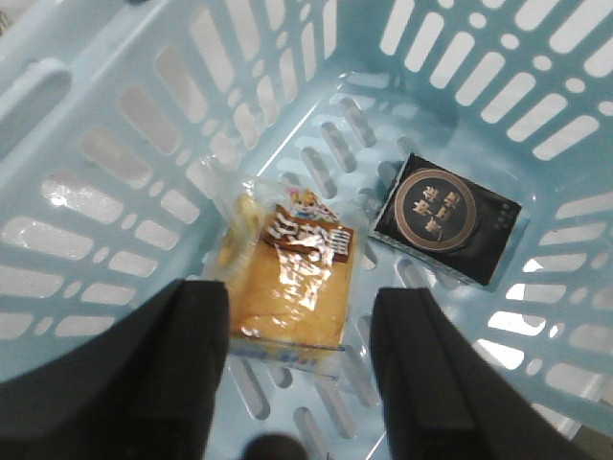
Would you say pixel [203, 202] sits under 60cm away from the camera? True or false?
true
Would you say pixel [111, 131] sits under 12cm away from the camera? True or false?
false
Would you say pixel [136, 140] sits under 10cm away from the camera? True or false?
false
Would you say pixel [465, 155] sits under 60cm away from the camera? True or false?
true
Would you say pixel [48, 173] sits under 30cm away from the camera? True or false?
true
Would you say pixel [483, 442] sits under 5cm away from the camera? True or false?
false
